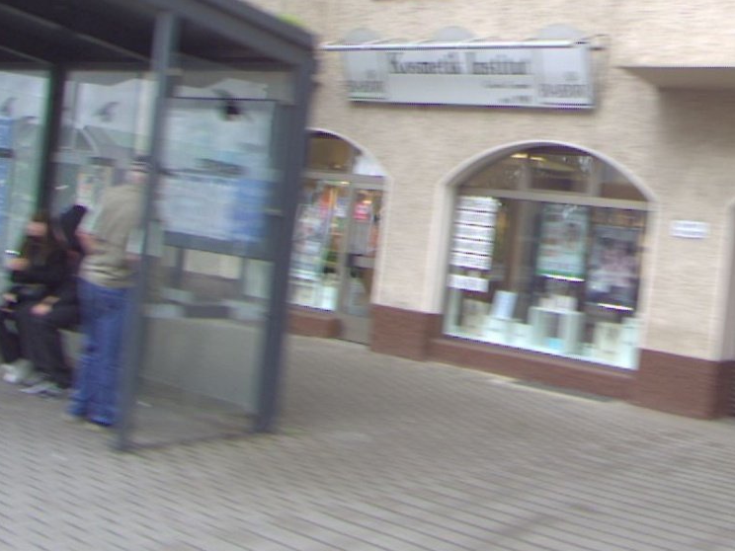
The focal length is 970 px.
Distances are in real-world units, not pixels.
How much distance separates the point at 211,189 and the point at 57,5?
4.90 feet

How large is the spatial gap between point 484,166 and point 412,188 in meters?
0.98

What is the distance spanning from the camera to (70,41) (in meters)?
8.84

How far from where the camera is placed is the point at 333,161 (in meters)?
15.0

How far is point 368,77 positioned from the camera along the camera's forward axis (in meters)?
11.9

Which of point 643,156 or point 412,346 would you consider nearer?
point 643,156

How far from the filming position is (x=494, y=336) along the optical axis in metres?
11.2

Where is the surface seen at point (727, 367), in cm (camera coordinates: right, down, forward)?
(342, 86, 891)

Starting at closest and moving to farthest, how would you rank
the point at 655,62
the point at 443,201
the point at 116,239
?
1. the point at 116,239
2. the point at 655,62
3. the point at 443,201

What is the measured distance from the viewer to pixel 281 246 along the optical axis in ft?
22.7

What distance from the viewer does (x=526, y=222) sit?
591 inches

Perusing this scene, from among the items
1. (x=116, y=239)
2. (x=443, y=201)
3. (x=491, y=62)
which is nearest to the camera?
(x=116, y=239)

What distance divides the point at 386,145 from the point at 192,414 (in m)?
5.20

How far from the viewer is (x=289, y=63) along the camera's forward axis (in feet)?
22.3

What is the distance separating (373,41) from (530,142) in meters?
2.41

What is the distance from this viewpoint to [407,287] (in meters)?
11.5

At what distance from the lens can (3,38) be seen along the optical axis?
28.2ft

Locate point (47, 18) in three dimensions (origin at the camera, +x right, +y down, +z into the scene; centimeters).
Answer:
(-206, -165, 722)

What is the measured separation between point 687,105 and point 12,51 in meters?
5.81

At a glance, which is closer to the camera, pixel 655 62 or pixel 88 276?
pixel 88 276

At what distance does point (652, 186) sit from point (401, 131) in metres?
3.45

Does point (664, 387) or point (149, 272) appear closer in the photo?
point (149, 272)

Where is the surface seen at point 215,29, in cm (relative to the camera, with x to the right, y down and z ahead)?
(-89, -146, 640)
